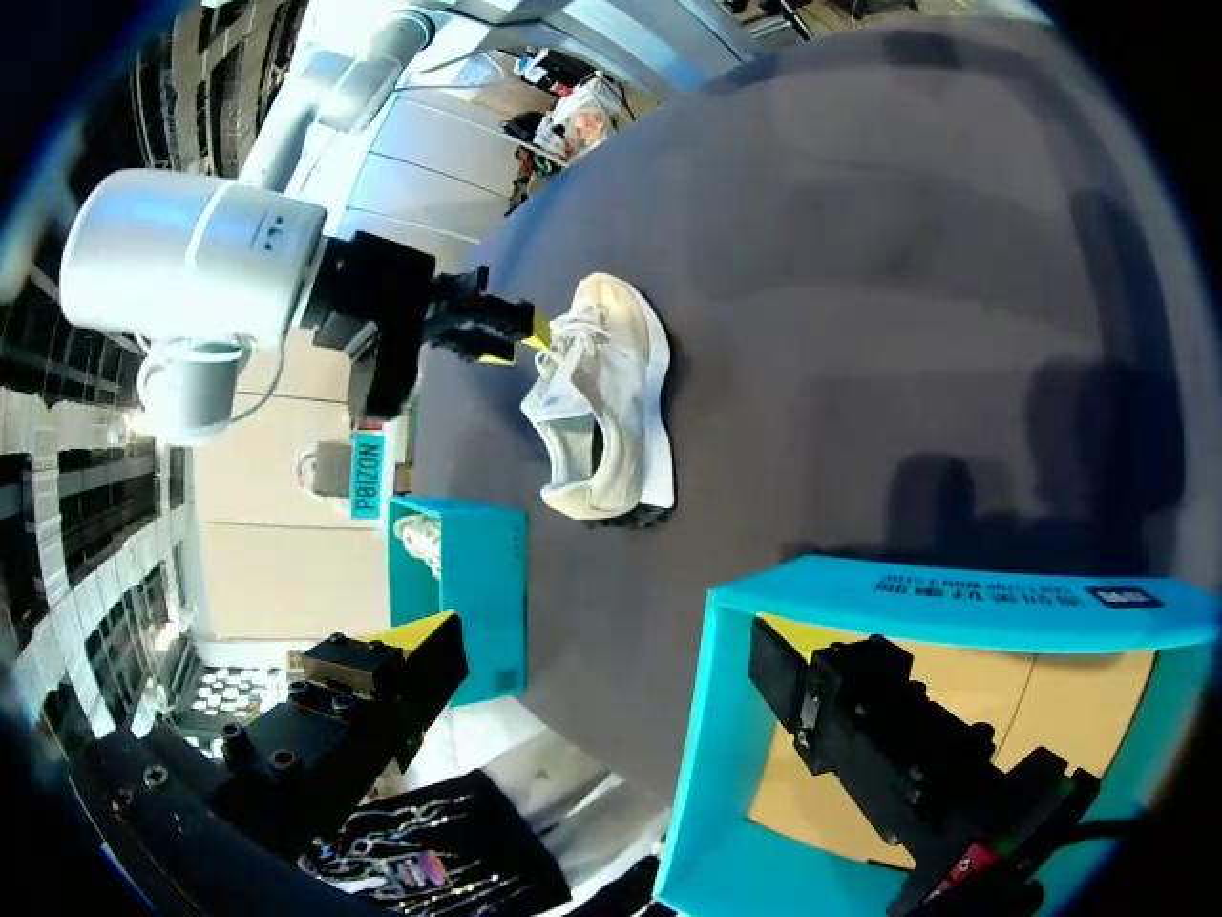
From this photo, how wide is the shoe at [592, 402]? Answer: 14 centimeters or so.
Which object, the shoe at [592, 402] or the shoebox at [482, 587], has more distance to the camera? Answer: The shoebox is the farther one.
